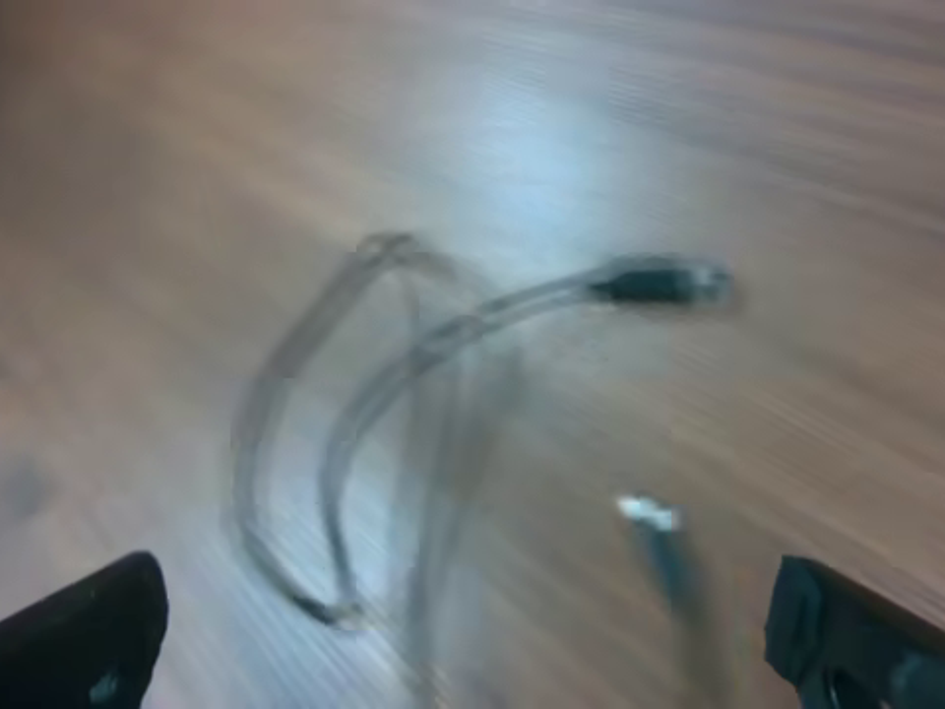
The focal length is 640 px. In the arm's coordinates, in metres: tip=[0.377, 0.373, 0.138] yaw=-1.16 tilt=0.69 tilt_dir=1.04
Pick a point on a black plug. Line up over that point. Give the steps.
Black plug: pixel (660, 286)
Going straight down, the gripper lands at: (659, 493)
Error right in the image ~ 0.002 m
Error up in the image ~ 0.073 m
Image right, in the arm's axes = (cos(yaw), sin(yaw)) = (cos(-1.16), sin(-1.16)) = (0.399, -0.917)
Image up, in the arm's axes = (-sin(yaw), cos(yaw)) = (0.917, 0.399)
Move = error right * image right + error up * image up = 0.002 * (0.399, -0.917) + 0.073 * (0.917, 0.399) = (0.068, 0.027) m
Goal = tip + move = (0.377, 0.373) + (0.068, 0.027) = (0.445, 0.400) m
Length of the move = sqrt(0.068**2 + 0.027**2) = 0.073 m
Lined up before moving (within 0.02 m)? 0.073 >= 0.02, so no
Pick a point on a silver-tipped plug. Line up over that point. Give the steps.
Silver-tipped plug: pixel (652, 516)
Going straight down, the gripper lands at: (659, 493)
Error right in the image ~ -0.003 m
Error up in the image ~ -0.009 m
Image right, in the arm's axes = (cos(yaw), sin(yaw)) = (cos(-1.16), sin(-1.16)) = (0.399, -0.917)
Image up, in the arm's axes = (-sin(yaw), cos(yaw)) = (0.917, 0.399)
Move = error right * image right + error up * image up = -0.003 * (0.399, -0.917) + (-0.009) * (0.917, 0.399) = (-0.009, -0.001) m
Goal = tip + move = (0.377, 0.373) + (-0.009, -0.001) = (0.368, 0.372) m
Length of the move = sqrt((-0.009)**2 + (-0.001)**2) = 0.009 m
Lined up before moving (within 0.02 m)? 0.009 < 0.02, so yes
